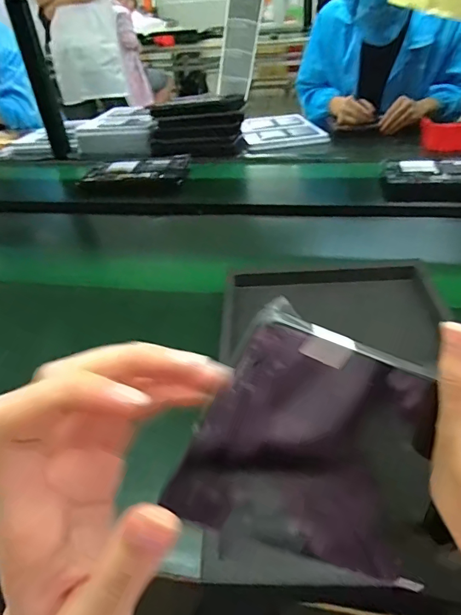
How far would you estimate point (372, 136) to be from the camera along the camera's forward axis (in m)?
1.42

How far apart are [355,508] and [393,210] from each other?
655 mm

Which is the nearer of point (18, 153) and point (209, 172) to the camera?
point (209, 172)

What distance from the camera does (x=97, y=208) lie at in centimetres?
125.1

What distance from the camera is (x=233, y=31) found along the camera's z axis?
1170 mm

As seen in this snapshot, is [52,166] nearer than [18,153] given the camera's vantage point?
Yes

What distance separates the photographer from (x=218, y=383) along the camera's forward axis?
0.16m

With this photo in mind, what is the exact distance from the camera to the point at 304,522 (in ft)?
1.78

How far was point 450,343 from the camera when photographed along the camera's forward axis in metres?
0.20

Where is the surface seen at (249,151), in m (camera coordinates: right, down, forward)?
(0.060, -0.482, 1.344)

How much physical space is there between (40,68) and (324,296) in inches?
46.07

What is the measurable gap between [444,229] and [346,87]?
0.81 m

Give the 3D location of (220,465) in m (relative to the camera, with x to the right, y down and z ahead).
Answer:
(-0.012, 0.189, 0.522)

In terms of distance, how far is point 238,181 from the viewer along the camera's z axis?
127.7cm

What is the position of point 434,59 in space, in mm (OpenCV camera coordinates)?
(660, -799, 1401)

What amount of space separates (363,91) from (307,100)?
217mm

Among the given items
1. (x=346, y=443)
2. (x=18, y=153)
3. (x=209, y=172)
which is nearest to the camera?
(x=346, y=443)

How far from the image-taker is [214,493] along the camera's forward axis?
0.53m

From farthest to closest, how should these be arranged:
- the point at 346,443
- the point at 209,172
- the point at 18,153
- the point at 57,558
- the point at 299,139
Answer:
1. the point at 18,153
2. the point at 299,139
3. the point at 209,172
4. the point at 346,443
5. the point at 57,558

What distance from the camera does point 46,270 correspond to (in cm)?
142.4

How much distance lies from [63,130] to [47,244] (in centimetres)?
35.7

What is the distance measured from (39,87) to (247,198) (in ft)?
2.29

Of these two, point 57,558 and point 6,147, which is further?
point 6,147
